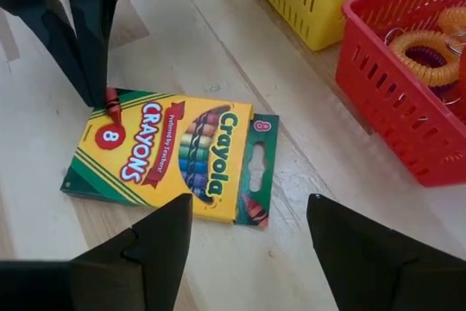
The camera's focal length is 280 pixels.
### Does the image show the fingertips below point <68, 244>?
no

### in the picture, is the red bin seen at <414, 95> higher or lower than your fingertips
higher

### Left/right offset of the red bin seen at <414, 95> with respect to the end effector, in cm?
8.0 centimetres right

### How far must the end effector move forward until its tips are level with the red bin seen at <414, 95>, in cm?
3.7 centimetres

